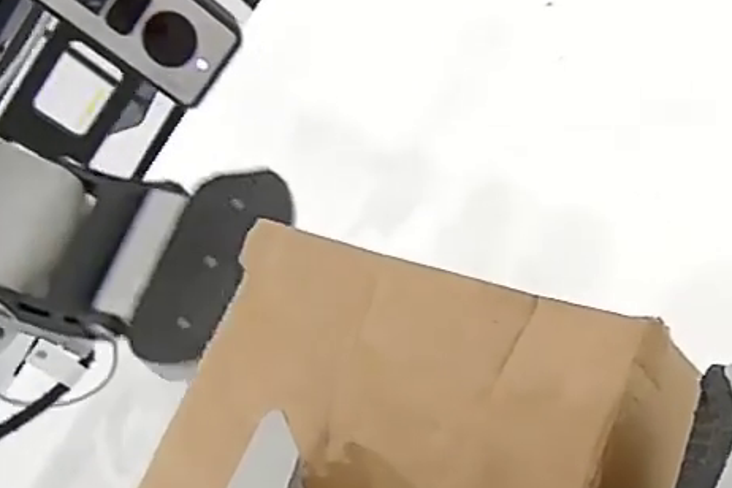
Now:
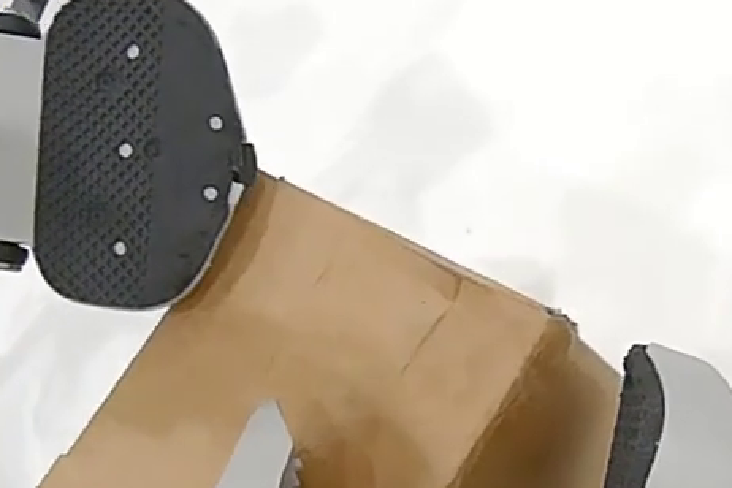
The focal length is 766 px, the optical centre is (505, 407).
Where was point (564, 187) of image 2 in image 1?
[599, 269]
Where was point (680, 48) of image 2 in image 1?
[701, 145]
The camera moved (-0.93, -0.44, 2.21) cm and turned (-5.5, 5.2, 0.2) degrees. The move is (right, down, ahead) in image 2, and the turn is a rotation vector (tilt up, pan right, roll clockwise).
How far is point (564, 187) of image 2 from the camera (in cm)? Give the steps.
In image 1: (599, 269)
Lens distortion: small
Without the rotation = (599, 269) rotated by (5.5, -5.2, -0.2) degrees = (530, 193)
Disparity in x = 530 − 564 = -34 px
Pixels from centre = 530 − 505 = 25 px
Depth = (focal length × move right − pixels from centre × move ahead) ÷ disparity = (766 × (-0.93) − 25 × 2.21) ÷ (-34) = (-712.38 − 55.25) ÷ (-34) = -767.63 ÷ (-34) = 22.6 cm
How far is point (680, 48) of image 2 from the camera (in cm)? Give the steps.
In image 1: (701, 145)
Lens distortion: too large to triangulate
Estimated depth ≈ 20.9 cm
